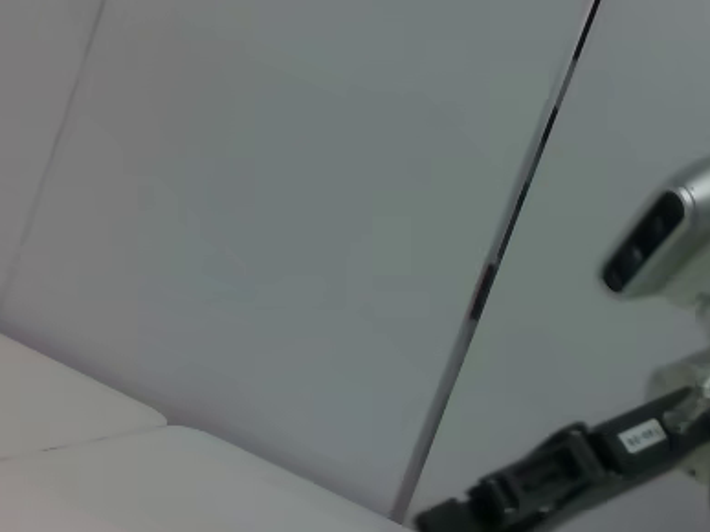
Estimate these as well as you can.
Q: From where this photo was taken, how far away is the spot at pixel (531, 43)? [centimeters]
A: ~78.0 cm
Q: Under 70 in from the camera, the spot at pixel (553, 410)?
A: Yes
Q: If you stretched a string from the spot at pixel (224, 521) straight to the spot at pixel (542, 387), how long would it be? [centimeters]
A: ~24.0 cm
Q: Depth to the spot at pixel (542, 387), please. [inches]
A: ~30.8 in
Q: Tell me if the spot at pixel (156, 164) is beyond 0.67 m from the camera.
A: Yes
